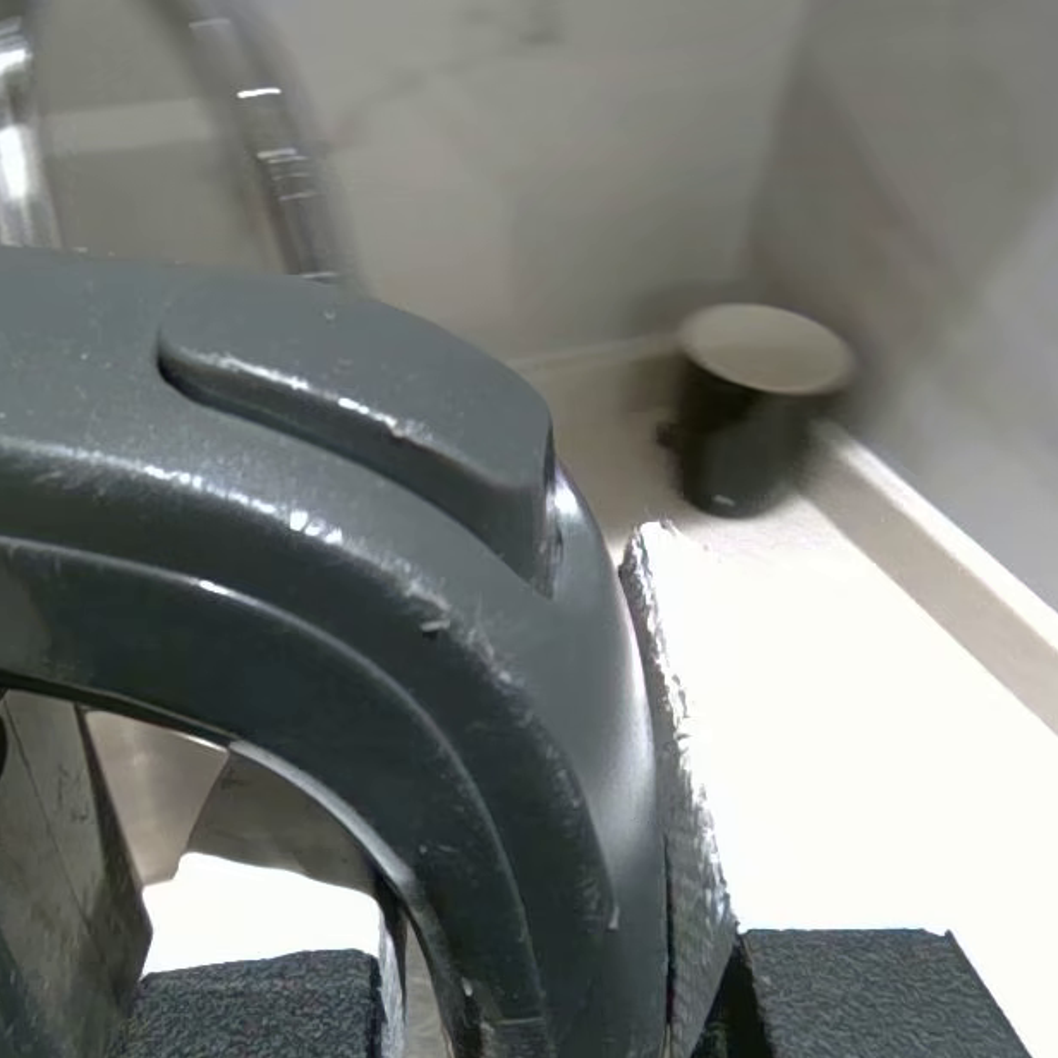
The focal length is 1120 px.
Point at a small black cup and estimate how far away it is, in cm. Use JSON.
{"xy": [763, 354], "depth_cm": 61.8}
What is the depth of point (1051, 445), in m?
0.532
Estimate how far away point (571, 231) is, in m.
0.644
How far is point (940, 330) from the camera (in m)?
0.579
